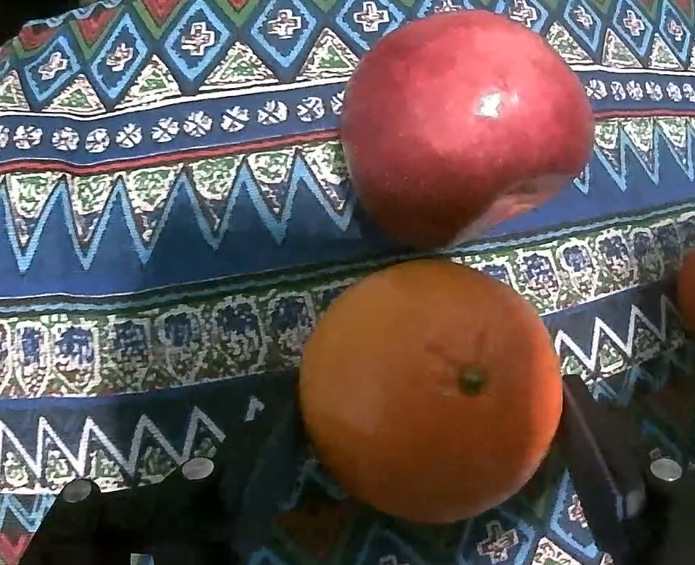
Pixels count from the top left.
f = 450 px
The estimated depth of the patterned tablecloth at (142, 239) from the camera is 0.141 m.
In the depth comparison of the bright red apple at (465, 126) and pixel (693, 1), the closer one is the bright red apple at (465, 126).
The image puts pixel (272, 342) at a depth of 0.138 m.
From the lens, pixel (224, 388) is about 0.131 m away.
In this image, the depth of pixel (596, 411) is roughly 0.087 m.
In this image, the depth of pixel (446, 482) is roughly 0.085 m.
